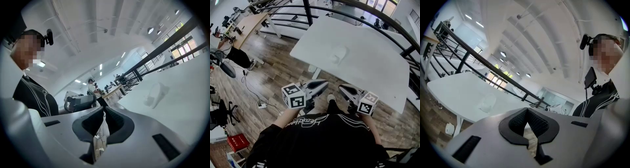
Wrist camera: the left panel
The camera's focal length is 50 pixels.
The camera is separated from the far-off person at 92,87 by 1961 millimetres.
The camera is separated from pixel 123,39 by 3109 millimetres.
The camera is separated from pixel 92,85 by 2015 millimetres.
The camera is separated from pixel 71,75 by 2453 millimetres.
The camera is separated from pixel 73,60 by 2515 millimetres.
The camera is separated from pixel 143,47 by 3638 millimetres.
